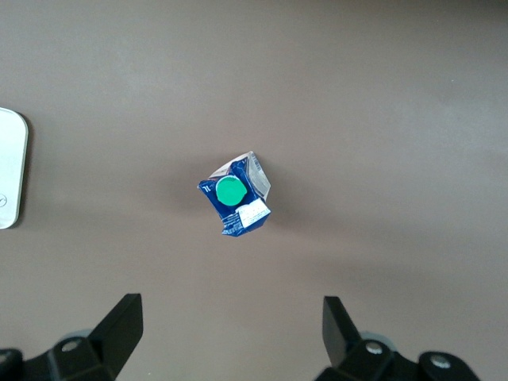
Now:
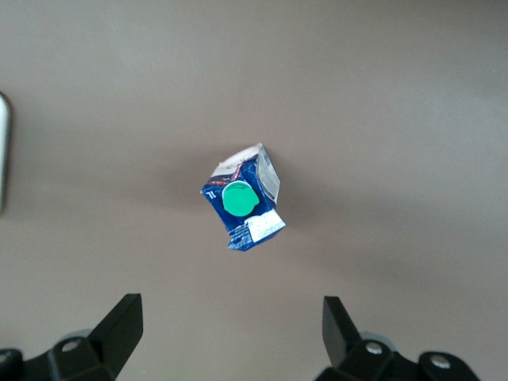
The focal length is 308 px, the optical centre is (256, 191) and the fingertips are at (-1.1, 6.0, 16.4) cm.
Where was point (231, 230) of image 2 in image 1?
[224, 217]
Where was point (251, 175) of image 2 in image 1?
[239, 170]
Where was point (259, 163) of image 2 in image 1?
[249, 166]
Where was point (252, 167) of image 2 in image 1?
[240, 163]
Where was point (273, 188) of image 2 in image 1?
[263, 188]
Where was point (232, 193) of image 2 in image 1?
[224, 185]
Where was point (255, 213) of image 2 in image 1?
[244, 202]
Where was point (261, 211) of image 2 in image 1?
[249, 200]
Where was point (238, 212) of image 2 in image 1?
[230, 202]
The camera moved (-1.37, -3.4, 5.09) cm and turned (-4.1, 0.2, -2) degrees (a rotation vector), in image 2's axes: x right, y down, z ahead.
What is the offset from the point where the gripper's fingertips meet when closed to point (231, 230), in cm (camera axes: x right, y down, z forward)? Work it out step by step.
Match in image 1: (224, 217)
Lens distortion: small
Corrected for the turn = (224, 217) rotated by (4.1, -0.2, 2) degrees = (223, 194)
Disparity in y = 194 - 230 = -36 px
Pixels from centre = 194 - 191 = 3 px
Depth = (focal length * move down - pixels from centre * move ahead) / disparity = (308 * (-3.4) - 3 * 5.09) / (-36) = (-1047.2 - 15.27) / (-36) = -1062.47 / (-36) = 29.5 cm
Right of the camera = (x - centre x) * depth / focal length = (231 - 256) * 29.5 / 308 = -2.4 cm
Down from the camera = (y - centre y) * depth / focal length = (230 - 191) * 29.5 / 308 = 3.7 cm
Offset = (right, down, depth) - fingertips = (-2.4, 3.7, 29.5) - (-1.1, 6.0, 16.4) = (-1.3, -2.3, 13.1) cm
Between the fingers? no
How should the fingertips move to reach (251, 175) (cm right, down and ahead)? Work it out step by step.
Match in image 1: (239, 170)
Lens distortion: small
Corrected for the turn = (239, 170) rotated by (4.1, -0.2, 2) degrees = (239, 147)
Disparity in y = 147 - 175 = -28 px
Pixels from centre = 147 - 191 = -44 px
Depth = (focal length * move down - pixels from centre * move ahead) / disparity = (308 * (-3.4) - (-44) * 5.09) / (-28) = (-1047.2 - (-223.96)) / (-28) = -823.24 / (-28) = 29.4 cm
Right of the camera = (x - centre x) * depth / focal length = (251 - 256) * 29.4 / 308 = -0.5 cm
Down from the camera = (y - centre y) * depth / focal length = (175 - 191) * 29.4 / 308 = -1.5 cm
Offset = (right, down, depth) - fingertips = (-0.5, -1.5, 29.4) - (-1.1, 6.0, 16.4) = (0.6, -7.5, 13.0) cm
Between the fingers? no
